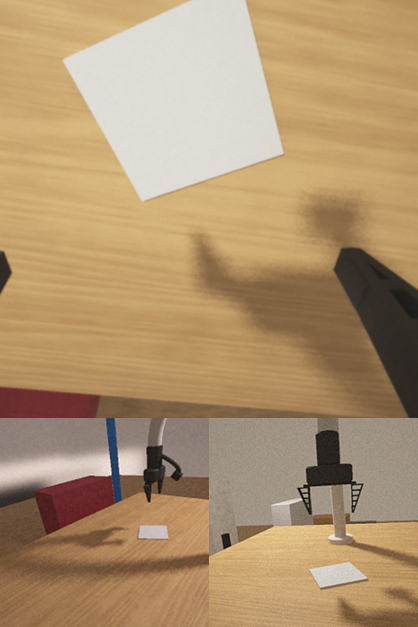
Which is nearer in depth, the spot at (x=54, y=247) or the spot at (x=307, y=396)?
The spot at (x=54, y=247)
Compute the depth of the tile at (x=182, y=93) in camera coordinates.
207 millimeters
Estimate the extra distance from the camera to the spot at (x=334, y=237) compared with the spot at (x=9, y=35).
106 millimeters
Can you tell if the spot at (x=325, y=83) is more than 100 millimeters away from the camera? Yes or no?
Yes
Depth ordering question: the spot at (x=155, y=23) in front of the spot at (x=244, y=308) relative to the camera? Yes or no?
Yes
